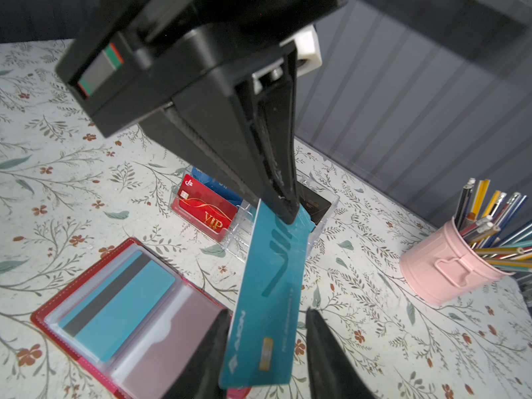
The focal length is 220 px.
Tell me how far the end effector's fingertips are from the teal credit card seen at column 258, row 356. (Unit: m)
0.012
